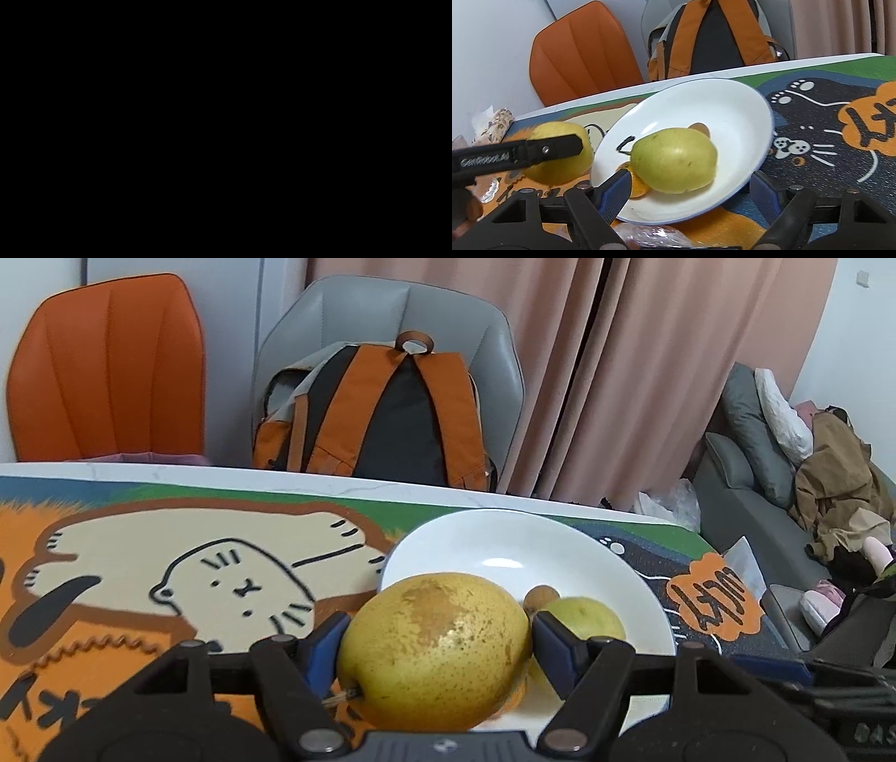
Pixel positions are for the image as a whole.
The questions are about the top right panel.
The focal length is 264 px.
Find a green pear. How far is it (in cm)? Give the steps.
Pixel: (675, 159)
Opposite edges: (663, 129), (682, 194)
Size in the image = sqrt((682 - 663)^2 + (194 - 129)^2) = 68 px
True size ≈ 6.2 cm
Depth = focal length * true size / size in the image = 264 * 6.2 / 68 = 24.1 cm
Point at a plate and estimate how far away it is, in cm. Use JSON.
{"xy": [754, 104], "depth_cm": 27.3}
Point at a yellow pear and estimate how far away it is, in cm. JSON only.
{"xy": [560, 163], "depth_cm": 19.1}
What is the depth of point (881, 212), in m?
0.067
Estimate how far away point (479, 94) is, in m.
0.751
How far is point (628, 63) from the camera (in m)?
1.006
